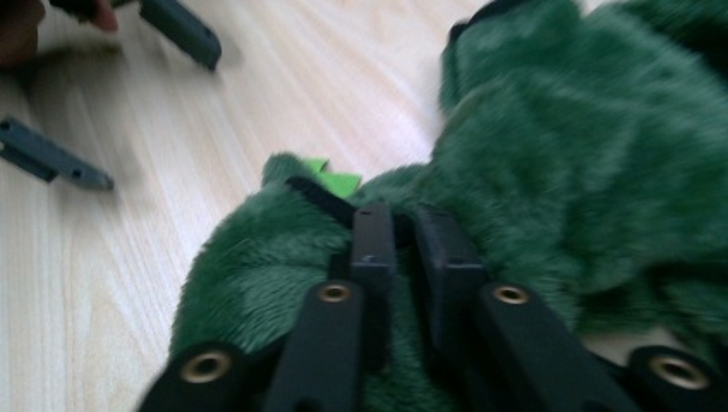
Of the surface at 701,134 and the surface at 356,60, which one is farther from the camera?
Answer:
the surface at 356,60
The surface at 143,91 — depth?
Answer:
8.0 inches
Determine the distance from the surface at 67,203 to the surface at 531,136.
Answer:
7.9 inches
Let me check the distance from the surface at 143,91 to the surface at 296,64.
Answer:
3.4 inches
Give me the depth of the surface at 363,30.
Answer:
7.9 inches
